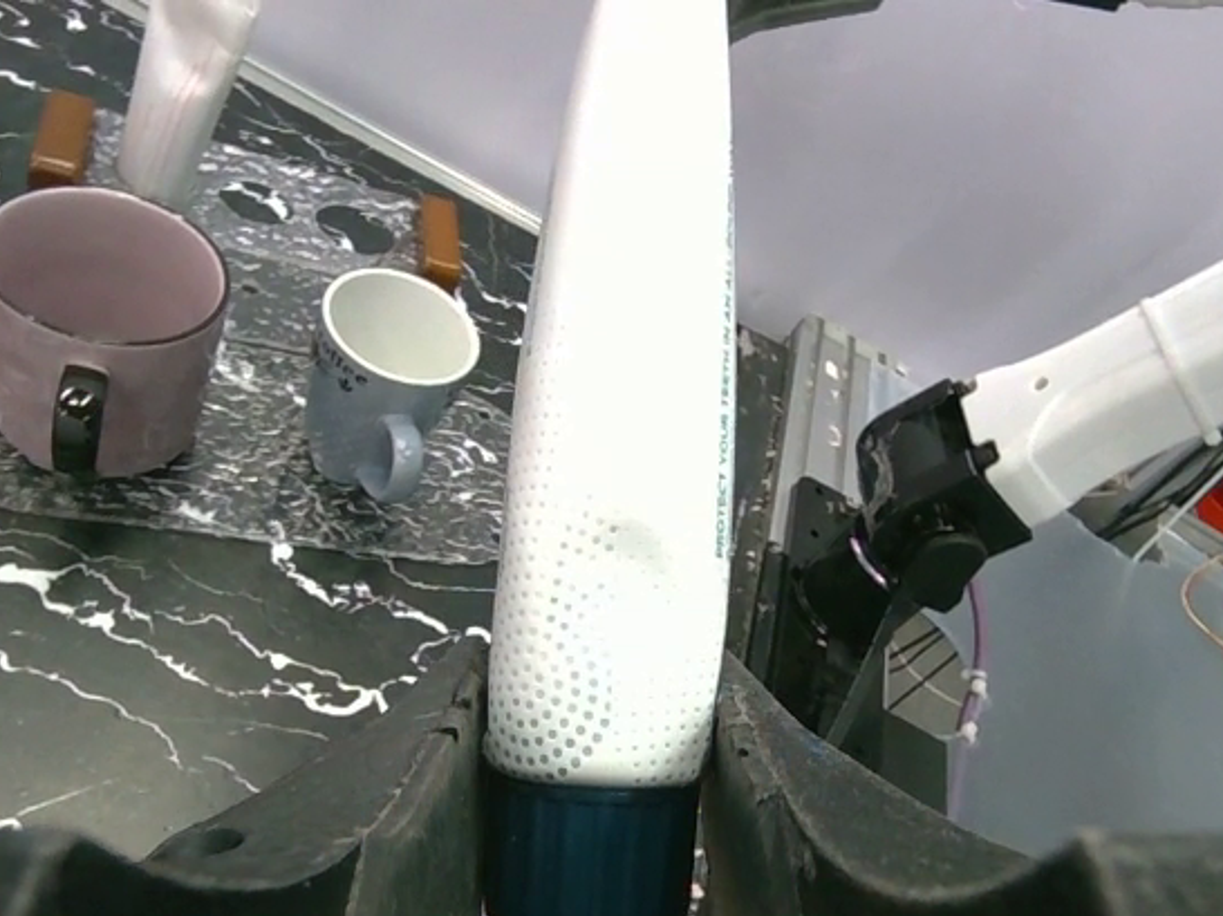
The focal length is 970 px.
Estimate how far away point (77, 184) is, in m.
0.413
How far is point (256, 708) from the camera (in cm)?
38.5
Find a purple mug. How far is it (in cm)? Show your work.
Position in the image: (97, 269)
Endpoints: (100, 189), (100, 475)
Size in the image = 475 − 189 = 286 px
Real size ≈ 11.6 cm
Distance from the camera = focal length × real size / size in the image = 970 × 11.6 / 286 = 39.3 cm
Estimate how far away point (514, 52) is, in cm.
65.8
